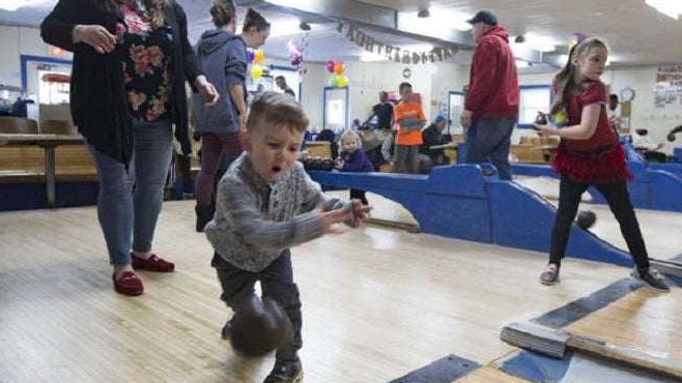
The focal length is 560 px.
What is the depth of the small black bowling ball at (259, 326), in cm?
135.2
